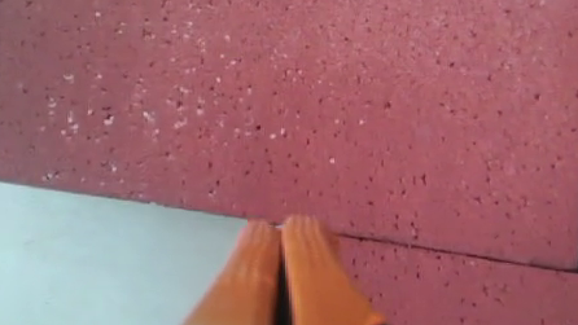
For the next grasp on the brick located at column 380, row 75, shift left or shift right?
Right

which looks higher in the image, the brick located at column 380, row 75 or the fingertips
The brick located at column 380, row 75

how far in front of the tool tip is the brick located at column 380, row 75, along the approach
Roughly 121 millimeters

